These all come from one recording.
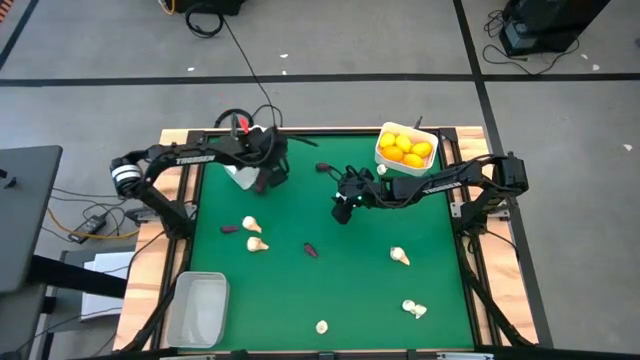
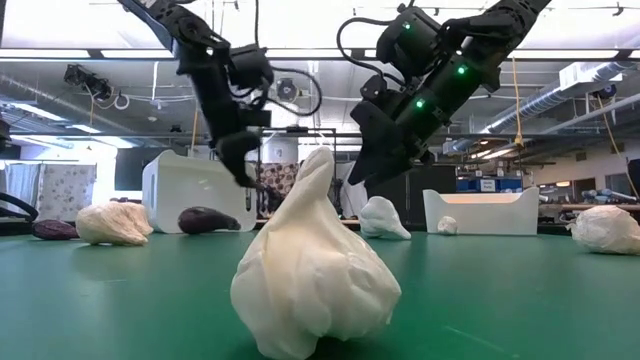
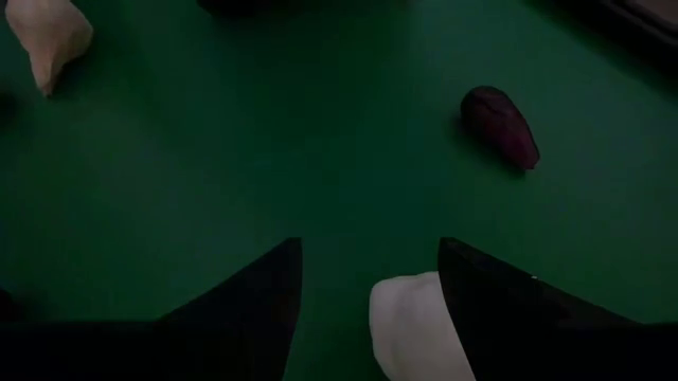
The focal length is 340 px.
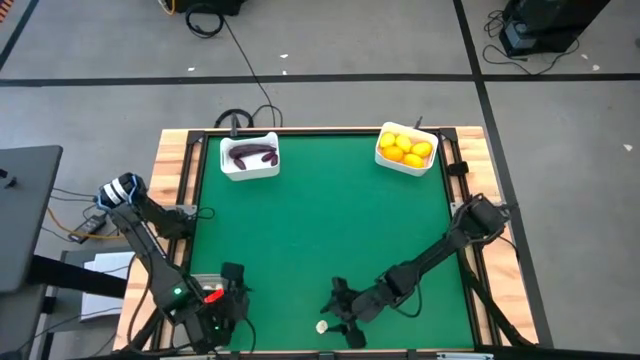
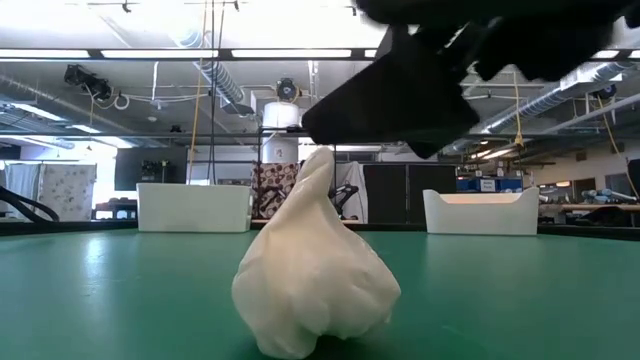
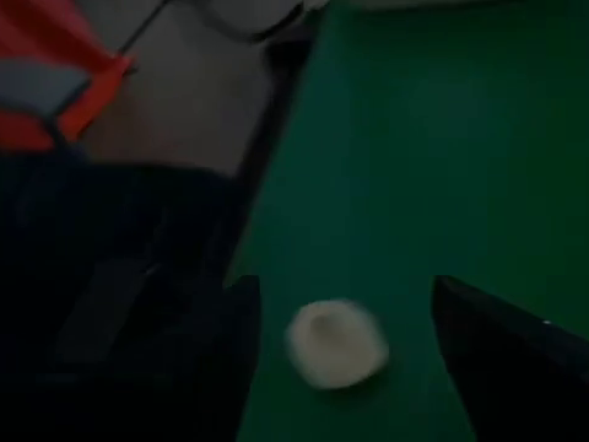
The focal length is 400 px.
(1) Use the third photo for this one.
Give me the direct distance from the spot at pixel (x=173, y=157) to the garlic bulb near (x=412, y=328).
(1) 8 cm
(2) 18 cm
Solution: 2
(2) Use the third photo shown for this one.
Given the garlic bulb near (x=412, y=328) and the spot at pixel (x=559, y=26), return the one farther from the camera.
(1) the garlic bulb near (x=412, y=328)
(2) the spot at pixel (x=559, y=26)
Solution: 2
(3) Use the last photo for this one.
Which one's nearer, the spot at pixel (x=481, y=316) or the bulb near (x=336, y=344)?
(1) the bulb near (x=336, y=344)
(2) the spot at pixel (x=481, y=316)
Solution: 2
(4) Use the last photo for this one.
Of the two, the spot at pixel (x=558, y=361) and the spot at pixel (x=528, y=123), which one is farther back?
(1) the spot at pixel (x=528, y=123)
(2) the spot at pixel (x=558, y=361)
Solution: 1
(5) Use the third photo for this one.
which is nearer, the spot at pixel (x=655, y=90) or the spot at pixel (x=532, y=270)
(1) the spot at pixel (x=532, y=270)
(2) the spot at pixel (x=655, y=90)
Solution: 1
